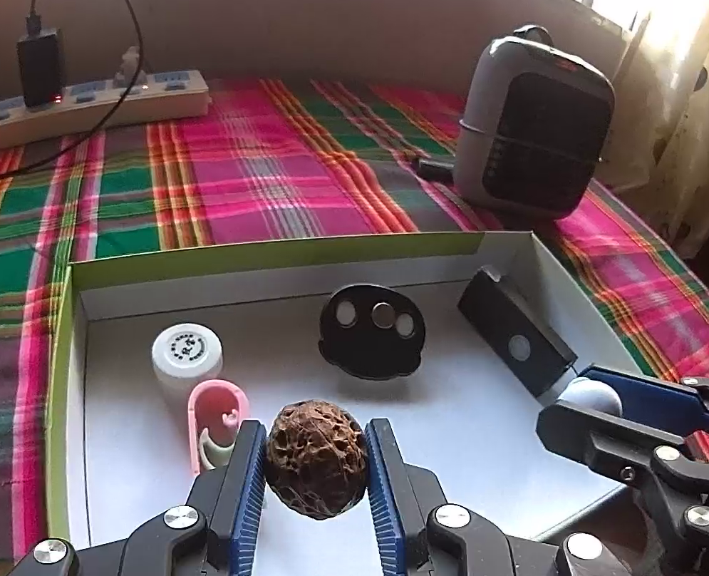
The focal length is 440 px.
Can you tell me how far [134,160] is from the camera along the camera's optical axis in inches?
11.27

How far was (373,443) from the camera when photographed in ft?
0.345

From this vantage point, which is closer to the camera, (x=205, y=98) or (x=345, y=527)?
(x=345, y=527)

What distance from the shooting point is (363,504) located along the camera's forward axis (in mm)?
144

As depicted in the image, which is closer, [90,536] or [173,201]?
[90,536]

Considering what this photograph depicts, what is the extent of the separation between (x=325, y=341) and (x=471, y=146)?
19.5 cm

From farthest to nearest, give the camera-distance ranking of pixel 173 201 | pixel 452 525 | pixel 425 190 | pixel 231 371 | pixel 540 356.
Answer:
1. pixel 425 190
2. pixel 173 201
3. pixel 540 356
4. pixel 231 371
5. pixel 452 525

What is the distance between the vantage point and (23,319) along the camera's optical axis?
167mm

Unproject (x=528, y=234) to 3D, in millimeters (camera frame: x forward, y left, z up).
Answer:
(242, -102, 32)

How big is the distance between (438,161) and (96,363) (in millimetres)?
308

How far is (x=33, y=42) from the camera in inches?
9.98

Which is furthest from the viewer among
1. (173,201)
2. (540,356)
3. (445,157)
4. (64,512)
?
(445,157)

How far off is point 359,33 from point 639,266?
16.61 inches

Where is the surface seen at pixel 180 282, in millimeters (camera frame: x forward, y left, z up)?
(179, 74, 3)

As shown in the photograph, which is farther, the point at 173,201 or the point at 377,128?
the point at 377,128

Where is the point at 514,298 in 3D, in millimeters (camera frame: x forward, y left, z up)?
(207, -79, -4)

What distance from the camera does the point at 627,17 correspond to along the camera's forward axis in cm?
58.6

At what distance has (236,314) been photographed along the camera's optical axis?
19.5 centimetres

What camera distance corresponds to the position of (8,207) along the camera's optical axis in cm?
22.4

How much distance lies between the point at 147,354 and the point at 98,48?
43.0cm

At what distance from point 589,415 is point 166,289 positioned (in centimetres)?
17.1

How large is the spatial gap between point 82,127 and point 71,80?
0.556 ft

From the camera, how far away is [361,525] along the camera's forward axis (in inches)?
5.44
